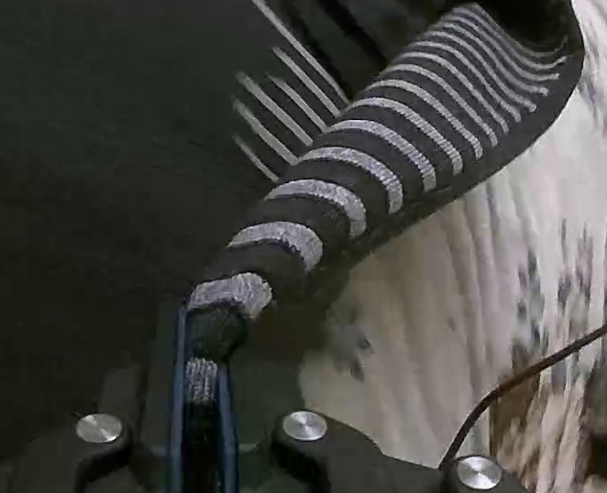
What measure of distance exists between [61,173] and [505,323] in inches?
14.98

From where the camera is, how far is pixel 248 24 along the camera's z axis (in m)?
0.317

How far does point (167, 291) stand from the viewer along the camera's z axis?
26.3 cm

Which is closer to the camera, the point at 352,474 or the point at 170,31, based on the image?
the point at 352,474

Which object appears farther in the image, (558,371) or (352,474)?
(558,371)

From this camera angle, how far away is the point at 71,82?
24.0 centimetres

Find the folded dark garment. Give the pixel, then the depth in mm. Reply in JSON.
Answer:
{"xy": [5, 135], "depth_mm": 216}

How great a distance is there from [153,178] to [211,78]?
7.1 cm

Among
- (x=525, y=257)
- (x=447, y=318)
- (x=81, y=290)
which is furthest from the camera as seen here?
(x=525, y=257)

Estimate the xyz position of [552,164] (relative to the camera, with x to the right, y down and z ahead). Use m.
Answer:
(0.270, -0.078, 0.556)

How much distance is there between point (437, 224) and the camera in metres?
0.411

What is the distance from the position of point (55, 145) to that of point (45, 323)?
8.1cm

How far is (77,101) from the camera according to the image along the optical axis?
9.50 inches

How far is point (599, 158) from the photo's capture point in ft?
2.104

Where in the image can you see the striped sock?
(425,106)

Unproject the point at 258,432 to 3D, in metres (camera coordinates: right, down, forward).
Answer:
(-0.006, 0.030, 0.088)

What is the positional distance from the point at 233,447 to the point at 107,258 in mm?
181

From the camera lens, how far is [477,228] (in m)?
0.447

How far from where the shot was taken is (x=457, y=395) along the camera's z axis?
41.0 centimetres
